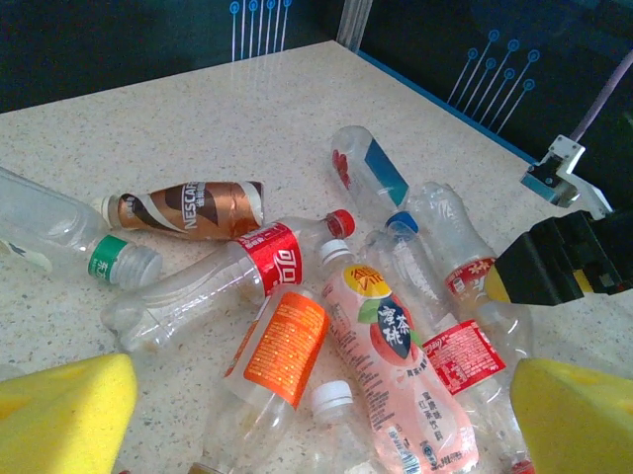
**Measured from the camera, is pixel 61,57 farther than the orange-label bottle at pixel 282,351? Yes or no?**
Yes.

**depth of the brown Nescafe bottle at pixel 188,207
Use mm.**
About 355 mm.

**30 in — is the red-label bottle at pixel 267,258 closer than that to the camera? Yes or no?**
Yes.

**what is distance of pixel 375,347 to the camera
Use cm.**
About 29.4 cm.

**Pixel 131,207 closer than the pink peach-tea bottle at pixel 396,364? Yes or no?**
No.

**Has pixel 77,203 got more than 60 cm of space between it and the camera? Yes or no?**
No.

